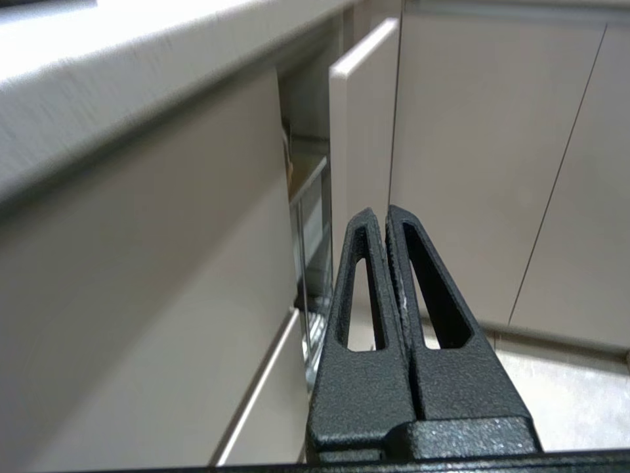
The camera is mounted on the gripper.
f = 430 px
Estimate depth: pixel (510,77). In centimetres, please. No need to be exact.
~70 centimetres
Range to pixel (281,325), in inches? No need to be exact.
~24 inches
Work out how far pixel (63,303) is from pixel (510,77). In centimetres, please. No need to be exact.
~72 centimetres
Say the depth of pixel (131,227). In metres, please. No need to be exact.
~0.27 metres
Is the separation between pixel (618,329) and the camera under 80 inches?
yes
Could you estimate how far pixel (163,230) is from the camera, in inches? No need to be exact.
~12 inches
